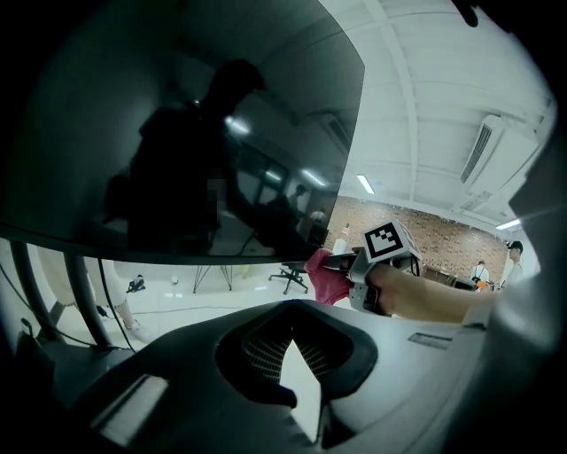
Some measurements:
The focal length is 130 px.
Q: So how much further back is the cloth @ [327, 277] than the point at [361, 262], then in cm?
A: ~7.1 cm
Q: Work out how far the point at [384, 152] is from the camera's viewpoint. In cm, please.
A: ~204.5 cm
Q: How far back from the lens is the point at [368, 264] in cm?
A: ~17.7 cm
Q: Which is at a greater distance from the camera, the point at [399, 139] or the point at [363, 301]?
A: the point at [399, 139]
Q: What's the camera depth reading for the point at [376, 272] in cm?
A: ~16.6 cm
